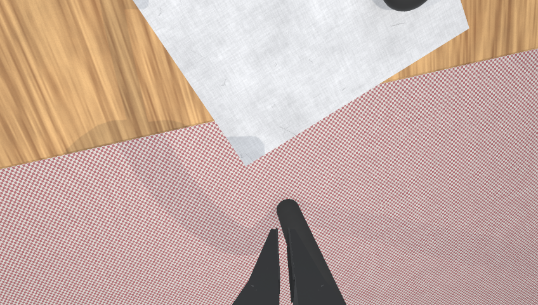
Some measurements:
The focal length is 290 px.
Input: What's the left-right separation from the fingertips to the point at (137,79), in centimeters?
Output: Close to 12.1 cm to the left.
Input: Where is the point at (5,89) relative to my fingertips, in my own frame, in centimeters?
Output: 22.6 cm to the left, 5.5 cm up and 11.5 cm forward.
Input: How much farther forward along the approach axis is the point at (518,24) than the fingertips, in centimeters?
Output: 17.9 cm from the fingertips.
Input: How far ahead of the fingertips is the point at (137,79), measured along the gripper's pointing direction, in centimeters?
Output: 12.8 cm from the fingertips.
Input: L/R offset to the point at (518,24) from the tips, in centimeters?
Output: Looks like 23.5 cm to the right.
